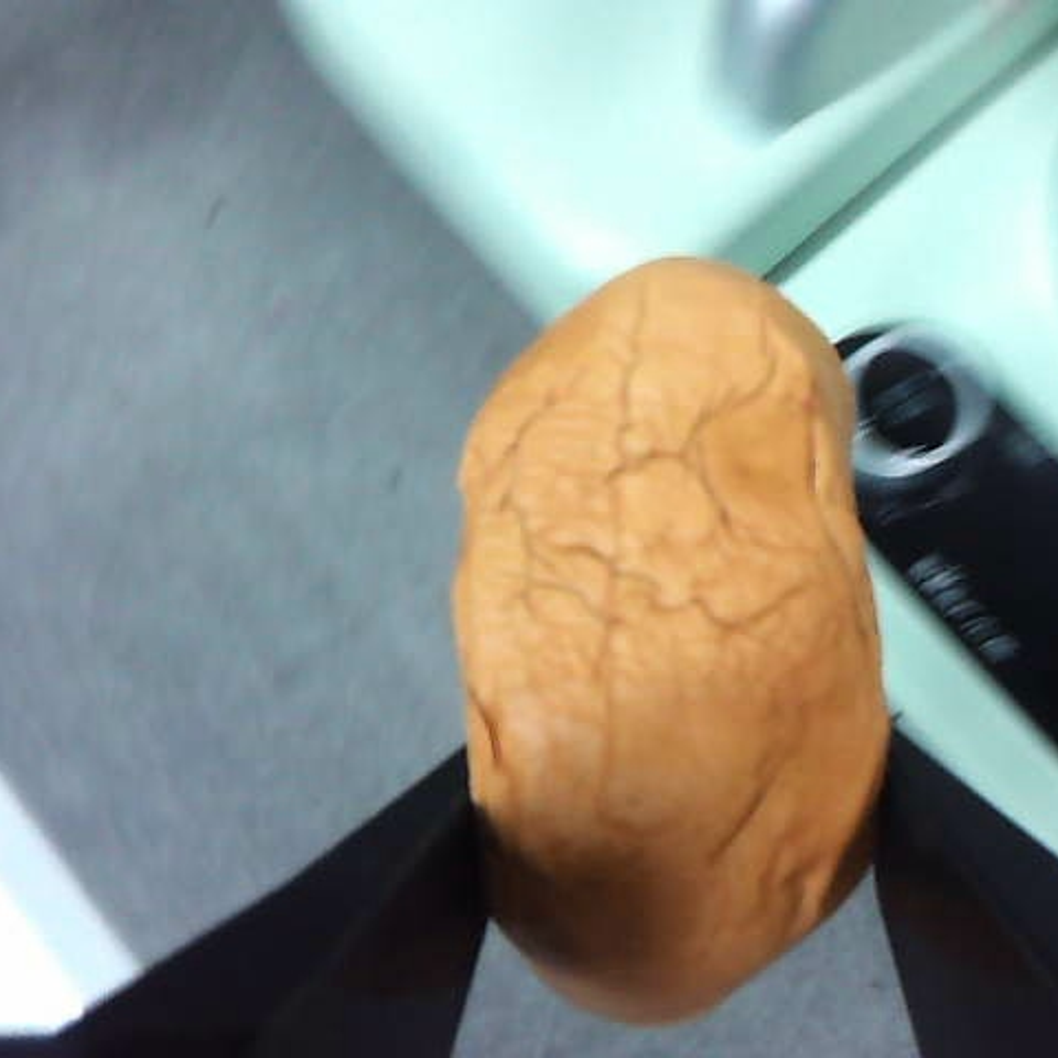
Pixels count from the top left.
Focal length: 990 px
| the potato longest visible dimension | 3 inches |
